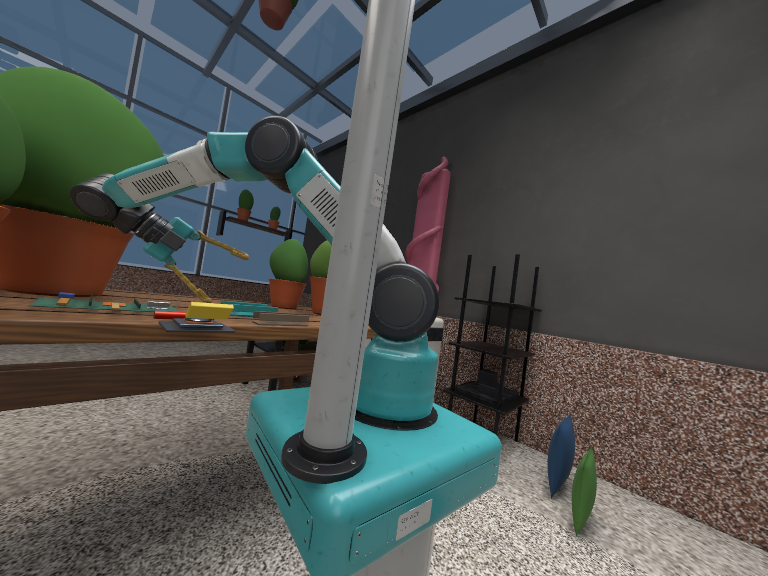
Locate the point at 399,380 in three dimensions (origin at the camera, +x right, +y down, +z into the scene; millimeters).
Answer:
(22, 130, 384)

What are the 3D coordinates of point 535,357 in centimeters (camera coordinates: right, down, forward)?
(123.0, 56.4, 221.8)

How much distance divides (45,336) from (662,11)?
372.6 cm

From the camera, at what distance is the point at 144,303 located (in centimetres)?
99.0

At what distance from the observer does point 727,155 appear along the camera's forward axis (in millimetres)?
1691

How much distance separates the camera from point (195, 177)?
1.669 ft

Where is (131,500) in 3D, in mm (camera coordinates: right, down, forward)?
(-1083, 912, 1172)

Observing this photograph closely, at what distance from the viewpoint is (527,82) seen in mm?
2601

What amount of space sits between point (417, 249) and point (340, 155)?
2.674 m

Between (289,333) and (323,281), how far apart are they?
21.43 inches

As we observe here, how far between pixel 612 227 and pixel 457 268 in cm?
127.1

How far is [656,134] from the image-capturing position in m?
1.927

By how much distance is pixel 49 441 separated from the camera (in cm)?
146.3

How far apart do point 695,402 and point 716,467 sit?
1.124 ft

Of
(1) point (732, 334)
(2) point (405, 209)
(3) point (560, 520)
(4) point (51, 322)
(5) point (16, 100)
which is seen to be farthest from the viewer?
(2) point (405, 209)

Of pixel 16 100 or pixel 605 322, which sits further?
pixel 605 322

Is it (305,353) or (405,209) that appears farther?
(405,209)

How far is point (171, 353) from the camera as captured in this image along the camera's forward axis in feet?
10.712

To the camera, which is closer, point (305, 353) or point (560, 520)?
point (305, 353)

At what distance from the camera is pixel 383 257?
1.383 ft

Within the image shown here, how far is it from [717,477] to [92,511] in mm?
3074

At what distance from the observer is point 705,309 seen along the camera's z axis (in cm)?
167.5

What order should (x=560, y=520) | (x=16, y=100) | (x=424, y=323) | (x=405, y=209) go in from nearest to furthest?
1. (x=424, y=323)
2. (x=16, y=100)
3. (x=560, y=520)
4. (x=405, y=209)
